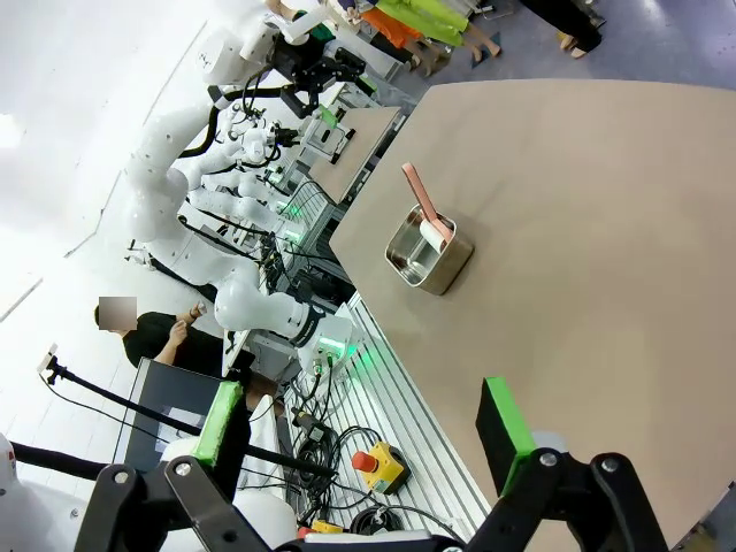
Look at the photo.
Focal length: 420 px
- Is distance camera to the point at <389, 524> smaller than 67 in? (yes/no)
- Yes
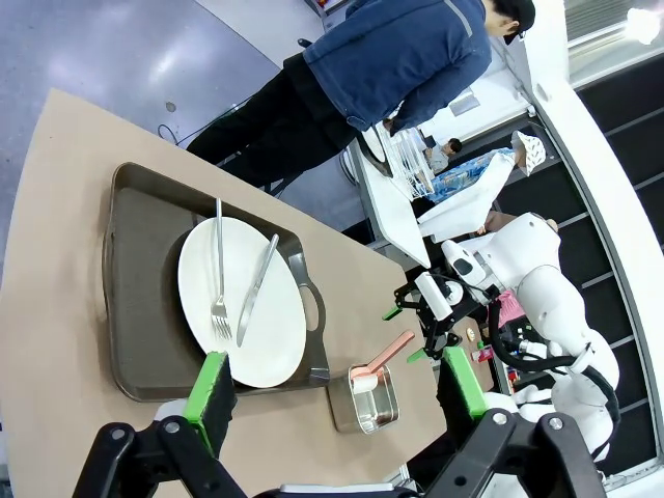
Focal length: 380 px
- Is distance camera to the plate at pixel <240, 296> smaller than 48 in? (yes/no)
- Yes
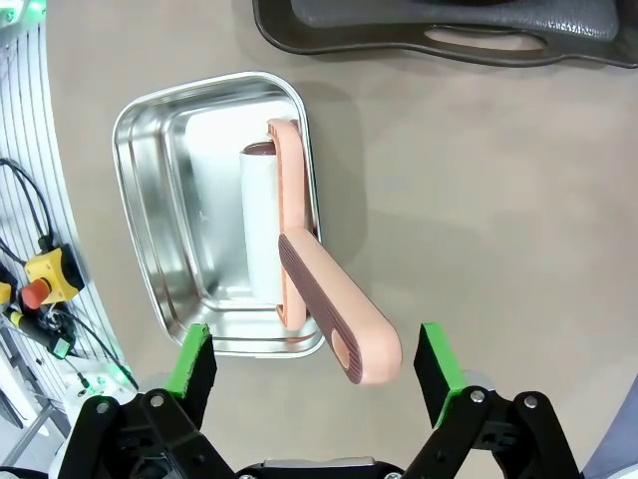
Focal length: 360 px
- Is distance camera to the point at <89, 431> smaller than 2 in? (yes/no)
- No
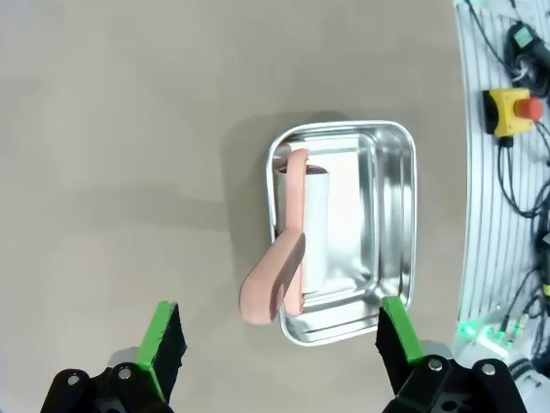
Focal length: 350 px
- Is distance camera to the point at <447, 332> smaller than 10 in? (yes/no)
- No
